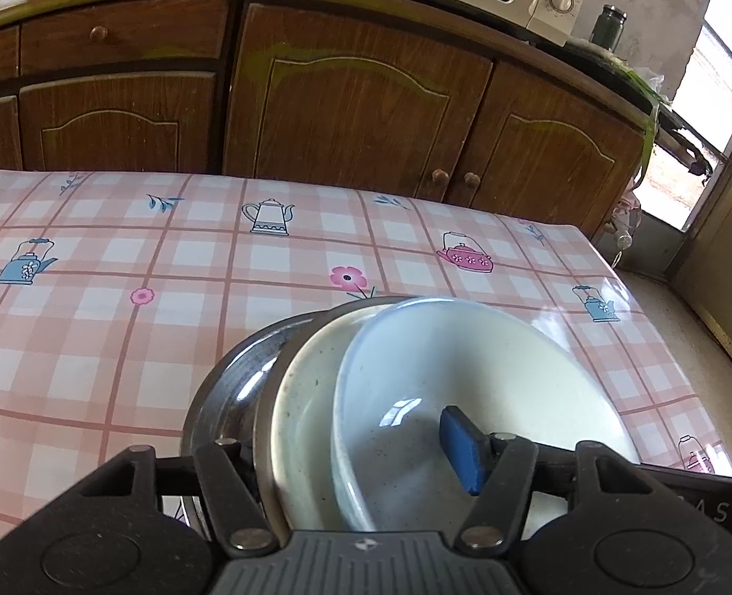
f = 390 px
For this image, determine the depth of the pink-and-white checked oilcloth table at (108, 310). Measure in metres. It's roughly 0.236 m from the lens.
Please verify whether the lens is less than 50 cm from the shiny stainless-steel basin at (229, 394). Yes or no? Yes.
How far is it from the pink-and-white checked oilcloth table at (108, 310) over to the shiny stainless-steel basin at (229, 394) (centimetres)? approx 13.1 cm
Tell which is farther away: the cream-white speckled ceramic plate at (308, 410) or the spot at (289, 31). The spot at (289, 31) is further.
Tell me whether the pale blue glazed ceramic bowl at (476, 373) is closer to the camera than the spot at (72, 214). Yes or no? Yes.
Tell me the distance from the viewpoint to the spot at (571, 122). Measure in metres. 0.554 m or so.
